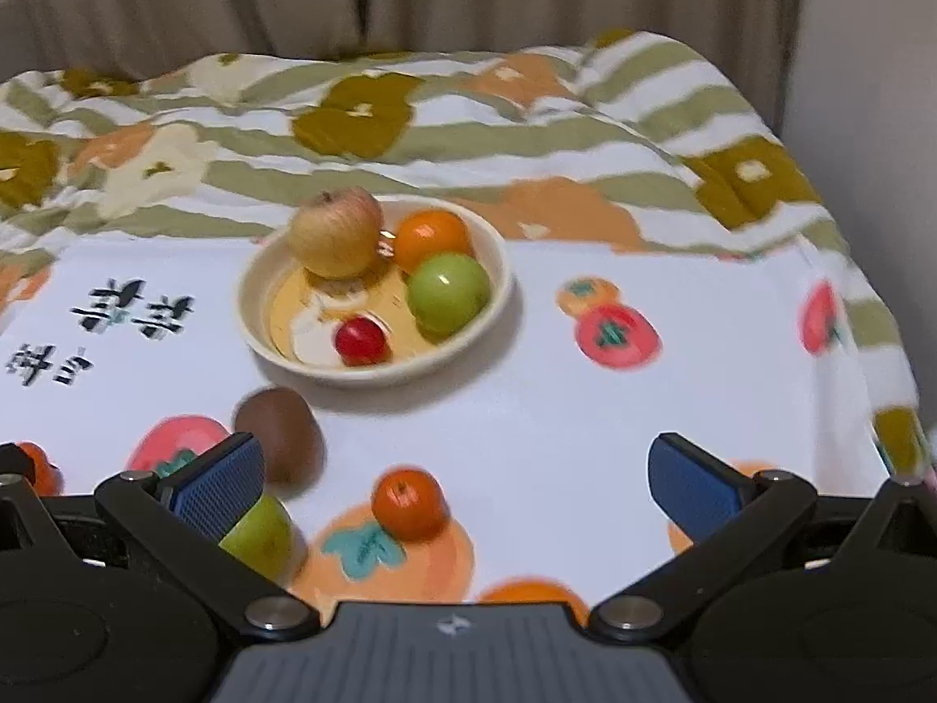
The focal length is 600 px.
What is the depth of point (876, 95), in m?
0.856
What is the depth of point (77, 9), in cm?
136.2
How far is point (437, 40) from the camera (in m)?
1.385
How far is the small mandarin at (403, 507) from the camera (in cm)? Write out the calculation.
Physical size ≈ 3.8 cm
Opposite edges: (374, 518), (443, 493)
Size in the image = sqrt((443 - 374)^2 + (518 - 493)^2) = 73 px
Depth = focal length * physical size / size in the image = 600 * 3.8 / 73 = 31.2 cm
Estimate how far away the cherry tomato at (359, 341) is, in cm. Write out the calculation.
Physical size ≈ 3.2 cm
Opposite edges: (336, 349), (385, 334)
Size in the image = sqrt((385 - 336)^2 + (349 - 334)^2) = 51 px
Depth = focal length * physical size / size in the image = 600 * 3.2 / 51 = 37.6 cm
